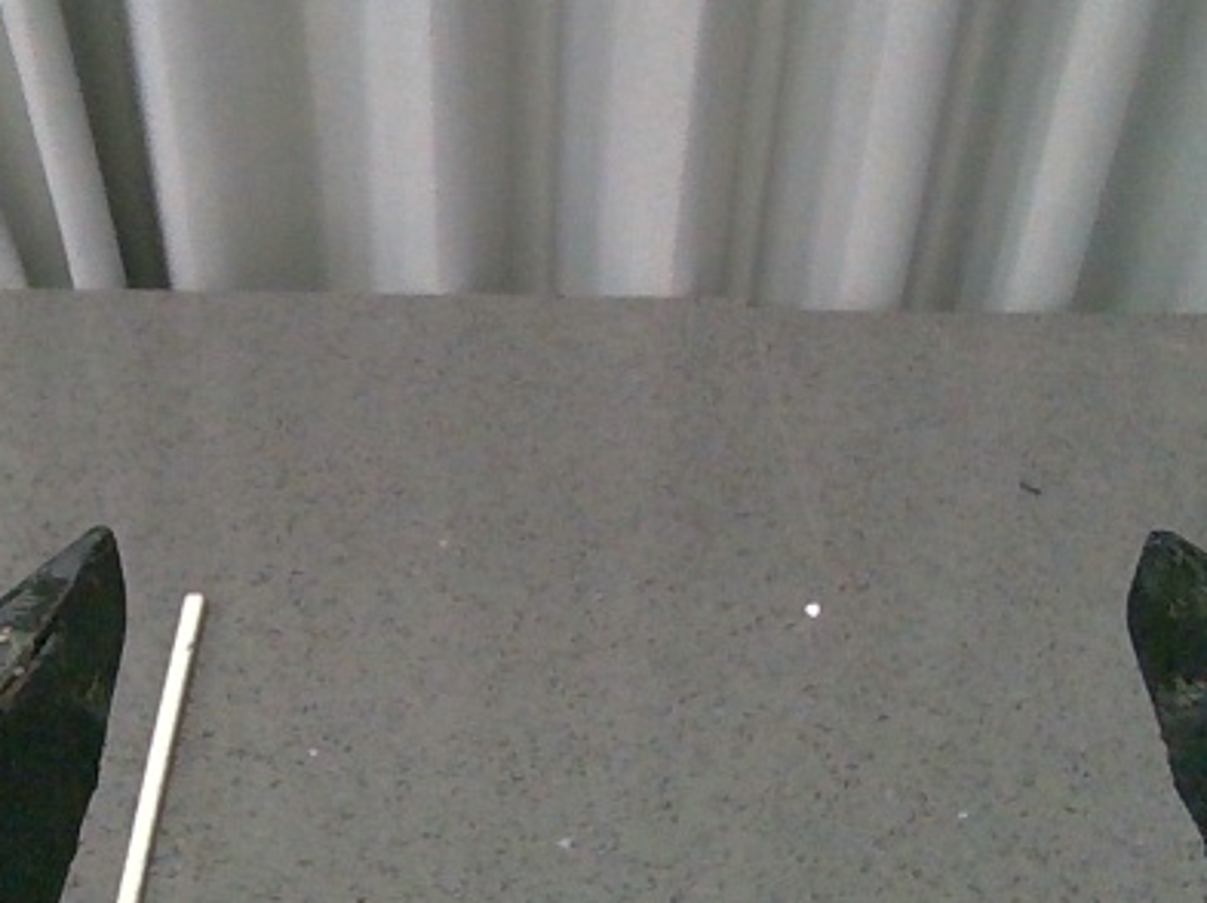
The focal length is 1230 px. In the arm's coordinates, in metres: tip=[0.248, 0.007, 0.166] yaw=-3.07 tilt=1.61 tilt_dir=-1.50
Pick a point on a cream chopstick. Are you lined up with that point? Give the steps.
Cream chopstick: at (148, 797)
Where the gripper would land if lowered vertically: below the image
Offset right in the image ≈ -0.132 m
Offset up in the image ≈ 0.201 m
Image right, in the arm's axes = (cos(yaw), sin(yaw)) = (cos(-3.07), sin(-3.07)) = (-0.997, -0.072)
Image up, in the arm's axes = (-sin(yaw), cos(yaw)) = (0.072, -0.997)
Move = offset right · image right + offset up · image up = -0.132 · (-0.997, -0.072) + 0.201 · (0.072, -0.997) = (0.146, -0.191) m
New position = tip + move = (0.248, 0.007) + (0.146, -0.191) = (0.394, -0.184) m
Distance to move = √(0.146² + (-0.191)²) = 0.240 m
Lined up (within 0.02 m)? 0.240 ≥ 0.02, so no
